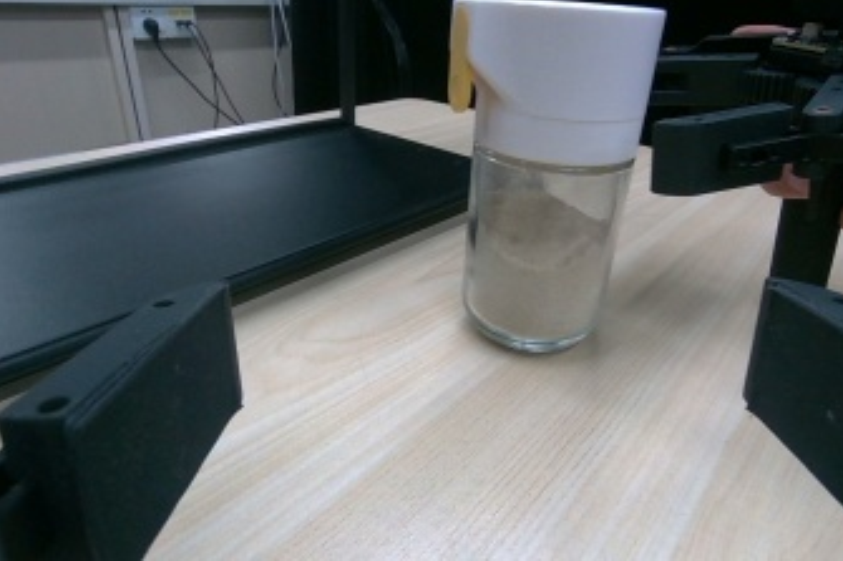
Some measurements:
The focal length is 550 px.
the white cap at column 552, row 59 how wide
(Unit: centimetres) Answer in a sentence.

To fit around the white cap at column 552, row 59, the fingers should spread 7.3 cm.

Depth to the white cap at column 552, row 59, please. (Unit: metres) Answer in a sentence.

In this image, the depth of the white cap at column 552, row 59 is roughly 0.181 m.

